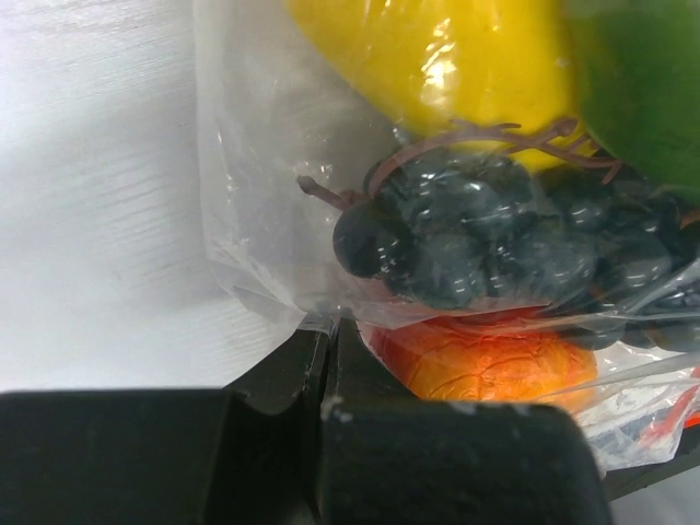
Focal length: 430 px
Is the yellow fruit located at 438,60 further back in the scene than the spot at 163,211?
no
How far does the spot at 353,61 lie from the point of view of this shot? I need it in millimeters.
Looks like 100 mm.
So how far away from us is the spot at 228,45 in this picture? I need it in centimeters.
Close to 11.1 cm.
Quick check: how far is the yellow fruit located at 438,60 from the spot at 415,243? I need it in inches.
1.7 in or so.
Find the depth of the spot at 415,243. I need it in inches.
I'd say 4.2 in.
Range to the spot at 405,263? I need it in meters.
It's roughly 0.107 m from the lens.
